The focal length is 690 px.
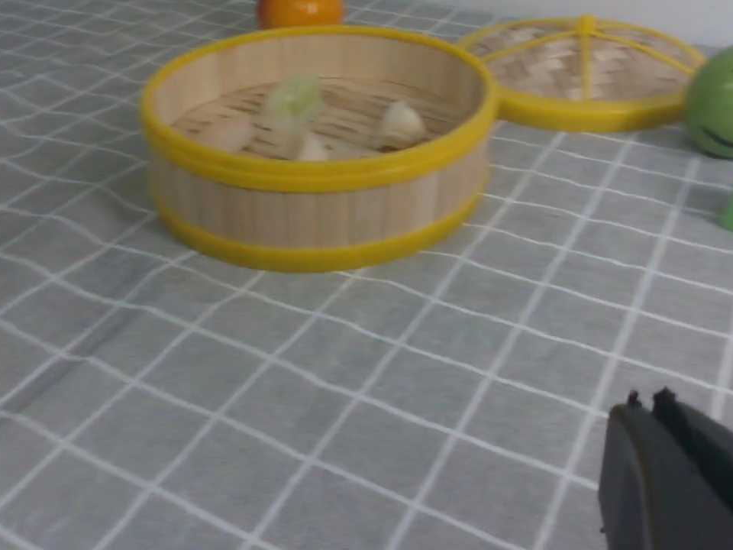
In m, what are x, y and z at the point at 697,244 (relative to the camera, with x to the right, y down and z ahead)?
(0.195, -0.018, 0.409)

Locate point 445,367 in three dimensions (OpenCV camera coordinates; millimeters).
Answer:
(38, 44, 329)

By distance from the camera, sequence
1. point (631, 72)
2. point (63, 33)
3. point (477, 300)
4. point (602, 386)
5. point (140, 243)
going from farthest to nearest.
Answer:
point (63, 33) > point (631, 72) > point (140, 243) > point (477, 300) > point (602, 386)

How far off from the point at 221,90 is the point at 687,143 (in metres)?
0.340

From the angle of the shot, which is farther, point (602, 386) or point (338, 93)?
point (338, 93)

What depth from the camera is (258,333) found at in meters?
0.350

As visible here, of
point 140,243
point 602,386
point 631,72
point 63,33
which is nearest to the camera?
point 602,386

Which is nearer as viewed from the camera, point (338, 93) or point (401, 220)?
point (401, 220)

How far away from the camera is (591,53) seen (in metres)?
0.566

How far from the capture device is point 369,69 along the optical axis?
526 mm

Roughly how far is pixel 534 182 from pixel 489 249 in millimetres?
89

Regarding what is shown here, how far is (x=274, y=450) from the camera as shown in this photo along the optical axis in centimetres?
29.0

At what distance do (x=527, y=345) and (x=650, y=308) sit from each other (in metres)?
0.076

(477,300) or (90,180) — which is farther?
(90,180)

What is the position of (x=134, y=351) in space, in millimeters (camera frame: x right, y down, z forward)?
(-113, 38, 340)

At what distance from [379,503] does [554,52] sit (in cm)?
43.2

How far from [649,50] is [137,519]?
1.690 feet

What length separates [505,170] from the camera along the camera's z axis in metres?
0.485

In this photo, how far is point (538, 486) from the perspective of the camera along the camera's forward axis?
10.80 inches

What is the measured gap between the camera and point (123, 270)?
394 mm

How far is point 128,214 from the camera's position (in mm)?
437

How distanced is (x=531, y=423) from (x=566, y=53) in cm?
37.4

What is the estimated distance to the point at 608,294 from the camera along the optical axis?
373mm
